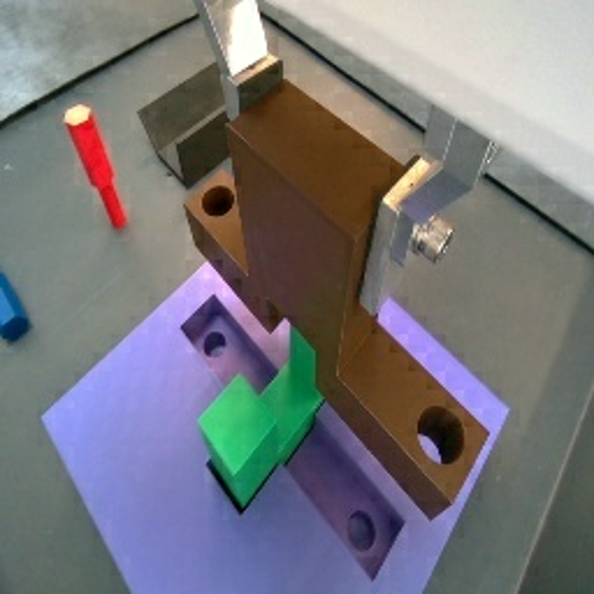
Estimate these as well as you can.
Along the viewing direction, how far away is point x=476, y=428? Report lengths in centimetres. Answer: It's roughly 16 cm from the lens.
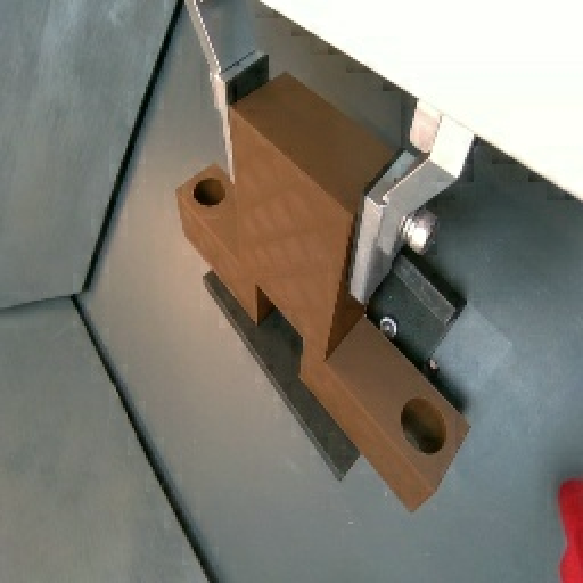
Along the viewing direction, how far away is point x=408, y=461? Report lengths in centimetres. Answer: It's roughly 14 cm from the lens.
